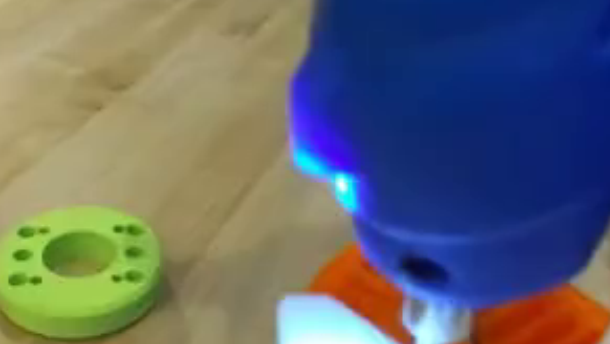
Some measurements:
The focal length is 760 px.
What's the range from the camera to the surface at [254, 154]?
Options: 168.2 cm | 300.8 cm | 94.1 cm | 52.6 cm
52.6 cm
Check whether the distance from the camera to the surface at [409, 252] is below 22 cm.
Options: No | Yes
Yes
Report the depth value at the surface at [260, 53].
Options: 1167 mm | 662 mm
662 mm
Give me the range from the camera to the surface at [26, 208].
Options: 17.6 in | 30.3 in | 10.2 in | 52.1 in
17.6 in
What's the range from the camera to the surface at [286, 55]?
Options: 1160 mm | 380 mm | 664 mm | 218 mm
664 mm
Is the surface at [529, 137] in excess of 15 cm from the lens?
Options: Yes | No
No
